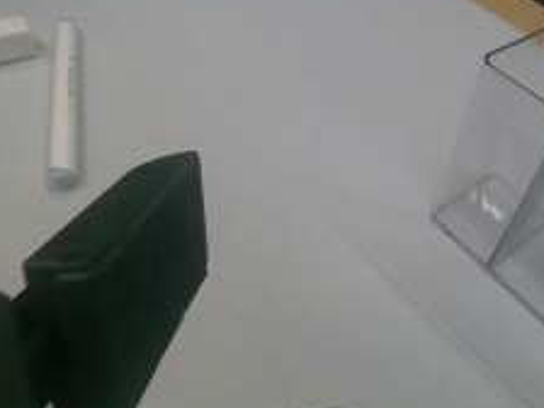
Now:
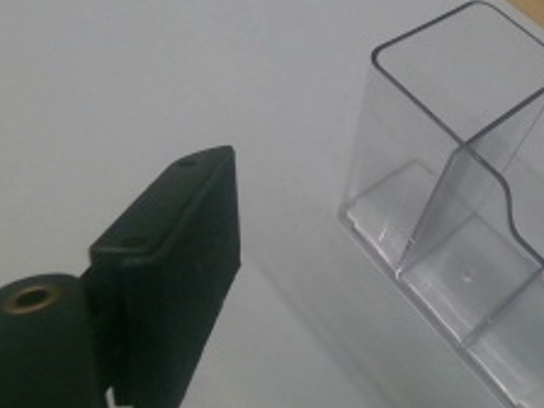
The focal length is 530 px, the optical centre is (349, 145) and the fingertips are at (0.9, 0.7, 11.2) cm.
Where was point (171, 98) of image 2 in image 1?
[273, 121]
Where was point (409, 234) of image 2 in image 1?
[499, 233]
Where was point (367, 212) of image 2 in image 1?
[456, 216]
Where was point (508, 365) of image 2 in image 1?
out of view
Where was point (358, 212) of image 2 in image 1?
[447, 216]
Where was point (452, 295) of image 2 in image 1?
[540, 285]
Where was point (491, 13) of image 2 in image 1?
out of view
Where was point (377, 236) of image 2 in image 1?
[466, 236]
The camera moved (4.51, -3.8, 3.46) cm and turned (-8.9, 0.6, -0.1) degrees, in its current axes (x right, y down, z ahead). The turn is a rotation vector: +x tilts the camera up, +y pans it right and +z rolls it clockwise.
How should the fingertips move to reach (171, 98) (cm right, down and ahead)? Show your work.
Match in image 1: (273, 121)
Lens distortion: small
Without the rotation = (273, 121) rotated by (8.9, -0.6, 0.1) degrees = (266, 37)
Shift in x = 266 - 171 = 95 px
Pixels from centre = 266 - 349 = -83 px
Depth = (focal length * move right - pixels from centre * move ahead) / shift = (530 * 4.51 - (-83) * 3.46) / 95 = (2390.3 - (-287.18)) / 95 = 2677.48 / 95 = 28.2 cm
Right of the camera = (x - centre x) * depth / focal length = (171 - 349) * 28.2 / 530 = -9.5 cm
Down from the camera = (y - centre y) * depth / focal length = (98 - 145) * 28.2 / 530 = -2.5 cm
From the fingertips = (right, down, depth) - fingertips = (-9.5, -2.5, 28.2) - (0.9, 0.7, 11.2) = (-10.4, -3.2, 17.0) cm
Between the fingers? no
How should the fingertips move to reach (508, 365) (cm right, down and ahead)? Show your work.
Match in image 1: out of view, so can't triangulate
Estimated depth: about 20.8 cm
Right of the camera = (x - centre x) * depth / focal length = (508 - 349) * 20.8 / 530 = 6.2 cm
Down from the camera = (y - centre y) * depth / focal length = (365 - 145) * 20.8 / 530 = 8.6 cm
From the fingertips = (right, down, depth) - fingertips = (6.2, 8.6, 20.8) - (0.9, 0.7, 11.2) = (5.3, 7.9, 9.6) cm
Between the fingers? no
